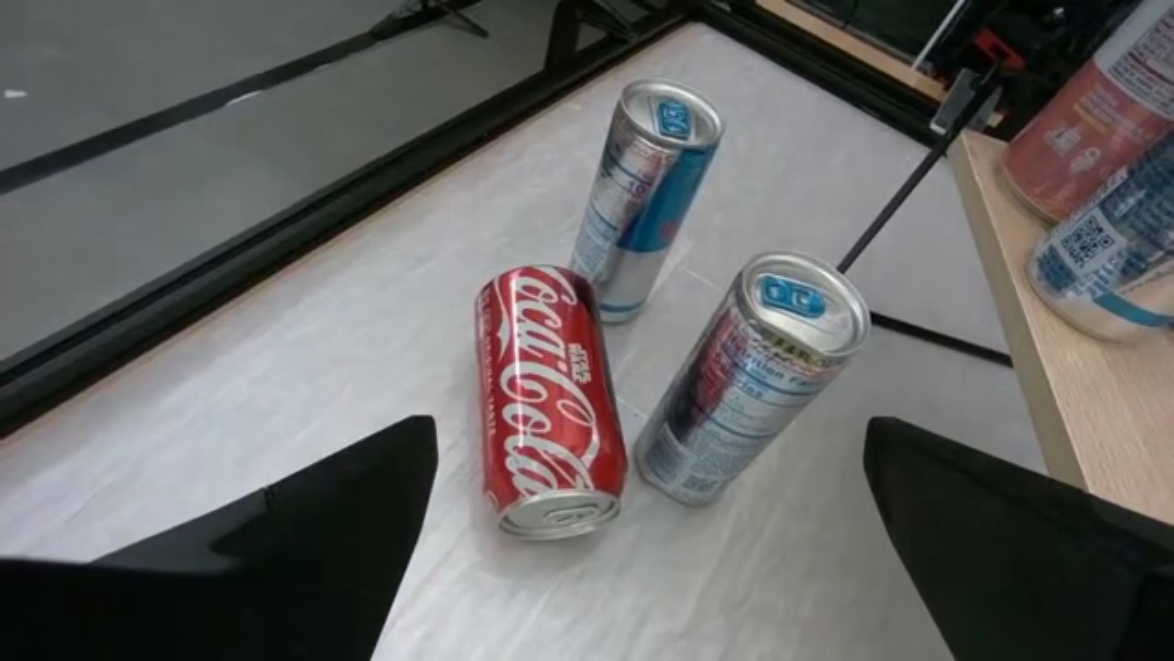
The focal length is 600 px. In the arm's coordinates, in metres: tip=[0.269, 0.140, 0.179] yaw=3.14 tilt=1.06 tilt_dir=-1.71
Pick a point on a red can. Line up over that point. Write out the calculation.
Red can: at (553, 439)
Going straight down, the gripper lands at: (511, 655)
Offset right in the picture ≈ 0.002 m
Offset up in the picture ≈ 0.066 m
Picture right, in the arm's axes = (cos(yaw), sin(yaw)) = (cos(3.14), sin(3.14)) = (-1.000, 0.002)
Picture up, in the arm's axes = (-sin(yaw), cos(yaw)) = (-0.002, -1.000)
Move = offset right * picture right + offset up * picture up = 0.002 * (-1.000, 0.002) + 0.066 * (-0.002, -1.000) = (-0.002, -0.066) m
Target = tip + move = (0.269, 0.140) + (-0.002, -0.066) = (0.267, 0.074) m
Length of the move = sqrt((-0.002)^2 + (-0.066)^2) = 0.066 m
Lined up before moving (within 0.02 m)? 0.066 >= 0.02, so no
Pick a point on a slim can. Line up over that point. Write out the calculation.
Slim can: at (1103, 257)
Going straight down, the gripper lands at: (511, 655)
Offset right in the picture ≈ 0.179 m
Offset up in the picture ≈ 0.100 m
Picture right, in the arm's axes = (cos(yaw), sin(yaw)) = (cos(3.14), sin(3.14)) = (-1.000, 0.002)
Picture up, in the arm's axes = (-sin(yaw), cos(yaw)) = (-0.002, -1.000)
Move = offset right * picture right + offset up * picture up = 0.179 * (-1.000, 0.002) + 0.100 * (-0.002, -1.000) = (-0.179, -0.100) m
Target = tip + move = (0.269, 0.140) + (-0.179, -0.100) = (0.090, 0.040) m
Length of the move = sqrt((-0.179)^2 + (-0.100)^2) = 0.205 m
Lined up before moving (within 0.02 m)? 0.205 >= 0.02, so no
